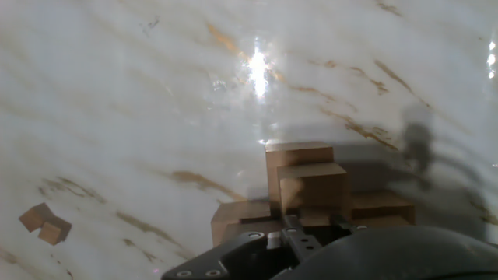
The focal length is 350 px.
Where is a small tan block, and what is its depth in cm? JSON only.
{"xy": [39, 214], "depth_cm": 36.4}
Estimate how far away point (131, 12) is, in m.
0.358
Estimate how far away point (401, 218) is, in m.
0.290
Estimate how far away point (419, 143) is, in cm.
35.7
